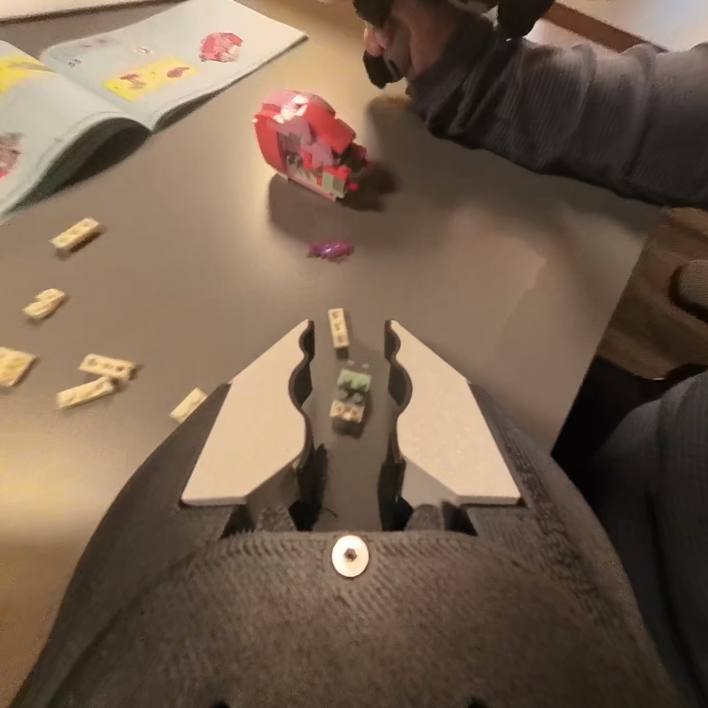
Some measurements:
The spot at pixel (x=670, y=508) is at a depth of 179 mm.
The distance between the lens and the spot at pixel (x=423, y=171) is 237 mm.
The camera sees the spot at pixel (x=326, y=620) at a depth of 43 mm.
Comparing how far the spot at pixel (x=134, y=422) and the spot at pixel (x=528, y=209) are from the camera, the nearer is the spot at pixel (x=134, y=422).
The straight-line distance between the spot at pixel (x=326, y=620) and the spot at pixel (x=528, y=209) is 279 mm.
